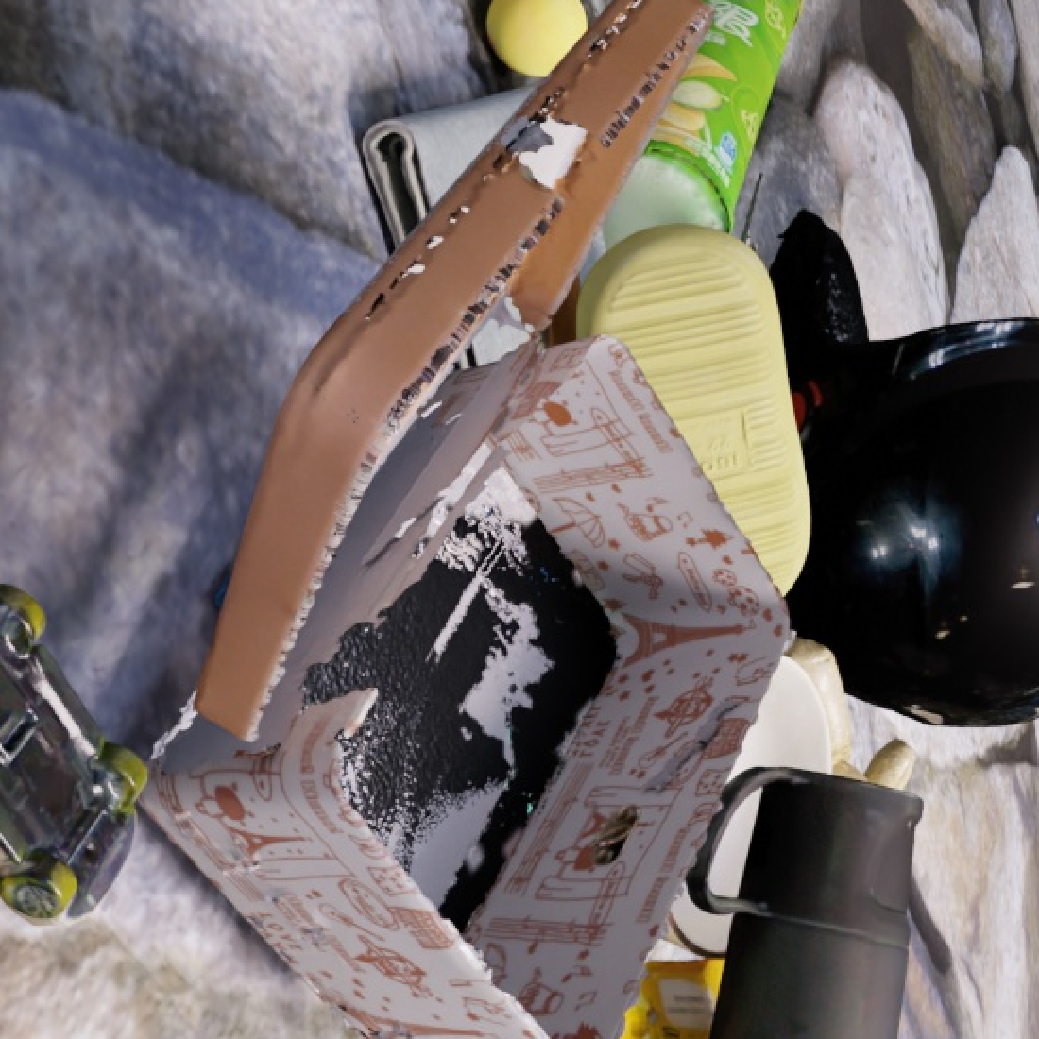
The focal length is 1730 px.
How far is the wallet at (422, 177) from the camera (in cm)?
66.1
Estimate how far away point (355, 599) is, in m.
0.539
